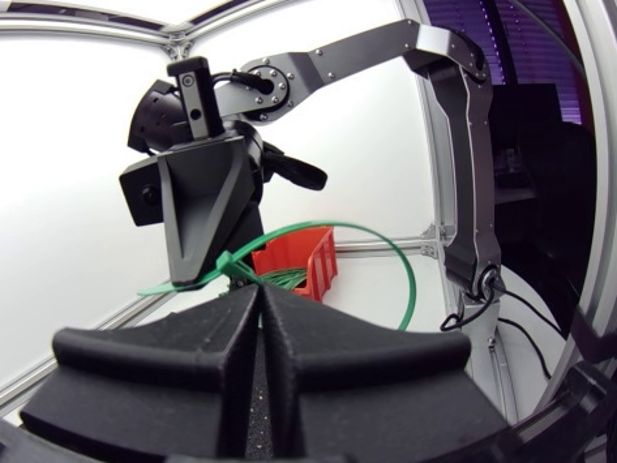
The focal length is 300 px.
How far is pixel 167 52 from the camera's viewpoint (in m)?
0.767

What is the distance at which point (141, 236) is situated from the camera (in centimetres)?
70.6

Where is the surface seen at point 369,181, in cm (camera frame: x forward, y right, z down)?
(79.0, 17.0, -13.2)

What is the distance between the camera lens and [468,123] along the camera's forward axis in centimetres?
29.9

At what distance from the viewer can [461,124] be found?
0.312m

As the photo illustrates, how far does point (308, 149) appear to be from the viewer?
31.84 inches

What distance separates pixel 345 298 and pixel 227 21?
0.843 m

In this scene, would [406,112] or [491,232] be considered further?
[406,112]

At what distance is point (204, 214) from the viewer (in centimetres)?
12.8

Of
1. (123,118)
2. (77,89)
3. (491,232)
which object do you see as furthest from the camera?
(123,118)

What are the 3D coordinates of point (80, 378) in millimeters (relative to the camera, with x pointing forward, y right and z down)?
(32, -35, 25)

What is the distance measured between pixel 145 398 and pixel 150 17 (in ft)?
3.020

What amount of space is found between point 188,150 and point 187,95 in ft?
0.102

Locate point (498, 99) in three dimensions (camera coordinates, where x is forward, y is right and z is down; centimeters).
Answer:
(151.9, 130.2, -81.3)

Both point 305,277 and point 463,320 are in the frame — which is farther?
point 305,277

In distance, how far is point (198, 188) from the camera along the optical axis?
14.3 cm

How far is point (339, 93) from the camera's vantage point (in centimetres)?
72.9

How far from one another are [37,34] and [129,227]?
1.870 ft

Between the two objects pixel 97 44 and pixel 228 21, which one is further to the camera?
pixel 228 21

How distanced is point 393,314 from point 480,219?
275 mm

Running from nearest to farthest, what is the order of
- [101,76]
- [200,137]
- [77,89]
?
1. [200,137]
2. [77,89]
3. [101,76]

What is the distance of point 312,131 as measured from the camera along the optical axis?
30.99 inches

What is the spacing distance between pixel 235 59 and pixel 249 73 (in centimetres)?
68.8
